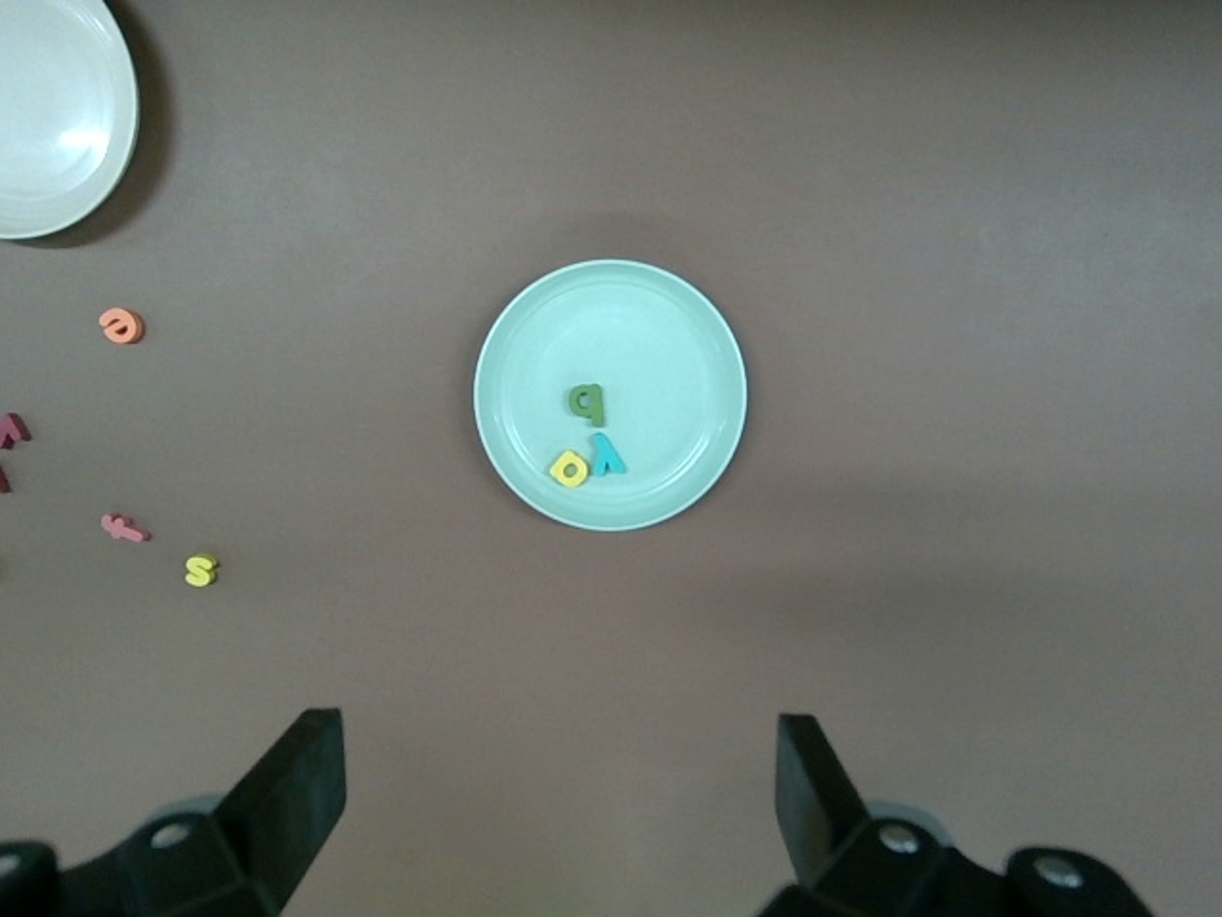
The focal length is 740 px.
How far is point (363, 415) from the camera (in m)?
0.567
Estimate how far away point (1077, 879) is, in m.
0.093
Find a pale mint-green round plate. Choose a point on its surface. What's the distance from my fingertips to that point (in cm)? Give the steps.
Where the fingertips would meet: at (567, 730), depth ≈ 16.4 cm
Pale mint-green round plate: at (631, 329), depth ≈ 55.1 cm
Ahead = object depth − fingertip depth = 55.1 − 16.4 = 38.7 cm
Right of the fingertips ≈ 2.2 cm
Down from the fingertips ≈ -15.8 cm
Total distance = √(ahead² + right² + down²) = √(38.7² + 2.2² + (-15.8)²) = 41.9 cm
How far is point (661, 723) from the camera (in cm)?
61.8
